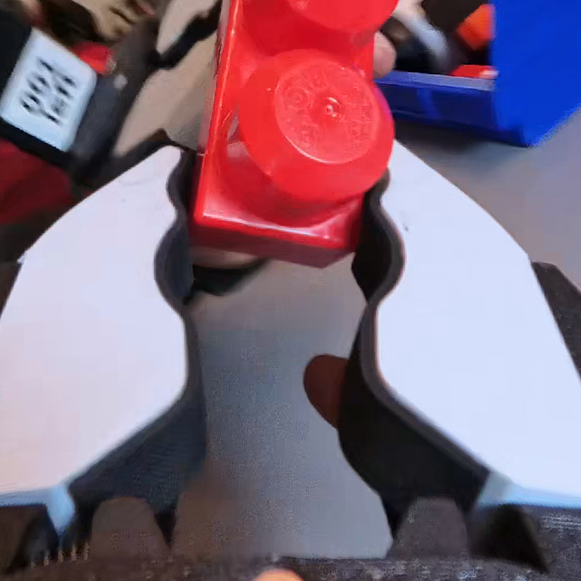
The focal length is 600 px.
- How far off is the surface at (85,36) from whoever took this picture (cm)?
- It's roughly 404.8 cm from the lens.
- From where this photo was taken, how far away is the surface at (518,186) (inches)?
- The depth is 13.0 in.
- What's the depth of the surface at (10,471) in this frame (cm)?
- Around 6.8 cm.
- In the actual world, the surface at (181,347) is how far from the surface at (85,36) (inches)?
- My estimate is 182.9 in.
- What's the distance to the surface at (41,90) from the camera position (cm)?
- Roughly 22.6 cm.
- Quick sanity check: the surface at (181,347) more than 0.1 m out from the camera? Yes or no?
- no
